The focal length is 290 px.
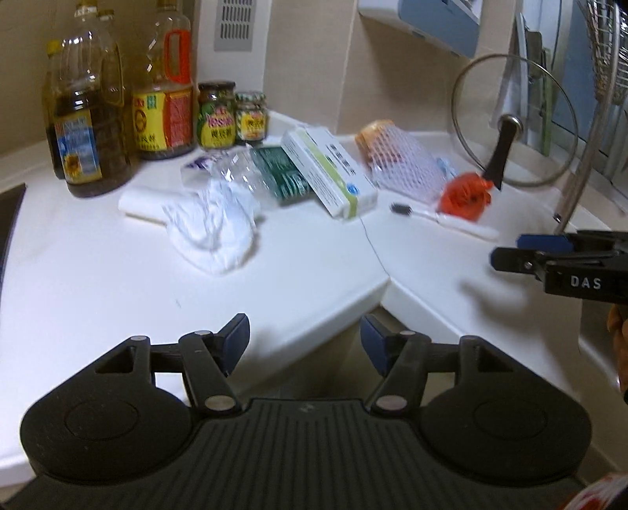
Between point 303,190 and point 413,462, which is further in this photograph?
point 303,190

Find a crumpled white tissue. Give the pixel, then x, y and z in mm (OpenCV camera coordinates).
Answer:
(212, 228), at (-84, -19, 253)

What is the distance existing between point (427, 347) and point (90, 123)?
41.8cm

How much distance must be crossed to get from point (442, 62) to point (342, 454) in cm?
69.5

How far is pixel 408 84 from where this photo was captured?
47.5cm

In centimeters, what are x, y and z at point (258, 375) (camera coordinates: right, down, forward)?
(-3.6, 9.7, 20.8)

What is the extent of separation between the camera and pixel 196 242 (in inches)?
9.71

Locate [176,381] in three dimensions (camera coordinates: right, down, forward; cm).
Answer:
(-8.6, 8.8, 16.7)

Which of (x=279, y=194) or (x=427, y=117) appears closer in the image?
(x=279, y=194)

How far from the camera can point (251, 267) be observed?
0.271 meters

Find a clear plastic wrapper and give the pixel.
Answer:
(236,169)

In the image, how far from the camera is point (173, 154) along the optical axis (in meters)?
0.445

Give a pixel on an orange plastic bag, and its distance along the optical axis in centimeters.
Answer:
(465, 196), 36.8 centimeters

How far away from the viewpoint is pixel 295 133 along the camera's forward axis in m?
0.352

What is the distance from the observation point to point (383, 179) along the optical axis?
0.431 m

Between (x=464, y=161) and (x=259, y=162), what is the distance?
1.943 ft

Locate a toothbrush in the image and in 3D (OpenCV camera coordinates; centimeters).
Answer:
(440,216), at (18.6, -4.6, 37.7)

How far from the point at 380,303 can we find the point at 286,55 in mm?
456

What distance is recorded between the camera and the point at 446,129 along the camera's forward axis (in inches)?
26.09

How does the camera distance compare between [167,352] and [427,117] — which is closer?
[167,352]

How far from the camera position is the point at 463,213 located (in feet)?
1.251

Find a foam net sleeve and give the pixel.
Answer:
(400, 161)

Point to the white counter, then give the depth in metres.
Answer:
(98, 275), 0.233 metres
